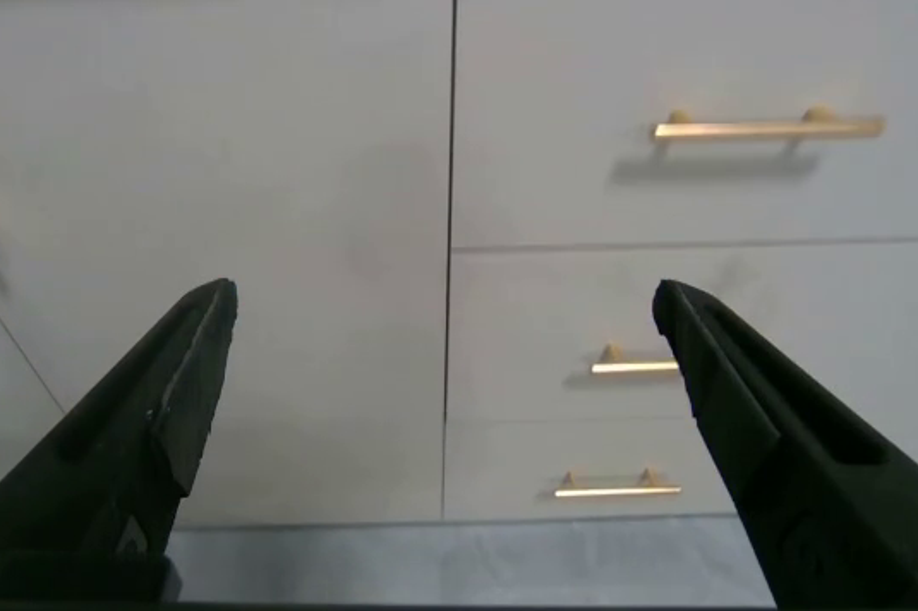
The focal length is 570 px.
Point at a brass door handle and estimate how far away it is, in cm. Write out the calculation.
Position in the image: (819, 126)
Edges: (652, 127), (884, 121)
Size in pixels = √((884 - 652)² + (127 - 121)²) = 232 px
True size ≈ 16.0 cm
Distance from the camera = focal length × true size / size in pixels = 570 × 16.0 / 232 = 39.3 cm
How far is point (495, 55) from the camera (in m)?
0.347
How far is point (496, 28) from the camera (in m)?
0.336
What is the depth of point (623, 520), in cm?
82.0
